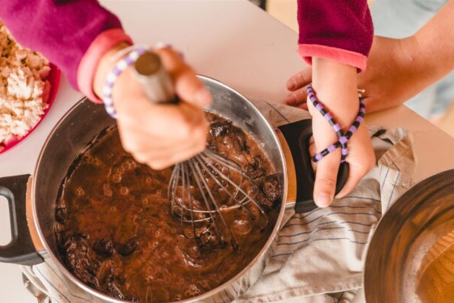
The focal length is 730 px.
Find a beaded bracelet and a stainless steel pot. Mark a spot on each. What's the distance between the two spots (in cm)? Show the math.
Beaded bracelet: at (336, 126), depth ≈ 56.0 cm
Stainless steel pot: at (407, 272), depth ≈ 57.9 cm
Gap in the image plane ≈ 12.7 cm
Depth gap = 57.9 - 56.0 = 1.9 cm
Straight-line distance = sqrt(gap in the image plane^2 + depth gap^2) = sqrt(12.7^2 + 1.9^2) = 12.8 cm
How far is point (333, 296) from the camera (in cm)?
61.5
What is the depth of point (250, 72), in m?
0.677
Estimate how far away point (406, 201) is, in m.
0.564
